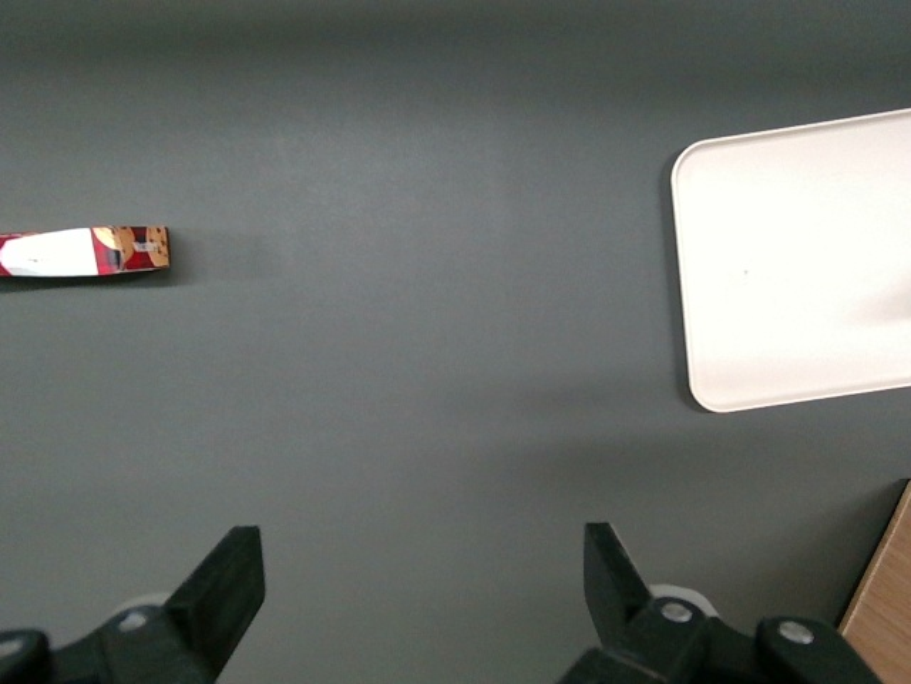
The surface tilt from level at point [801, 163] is 0°.
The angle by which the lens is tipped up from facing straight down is 8°.
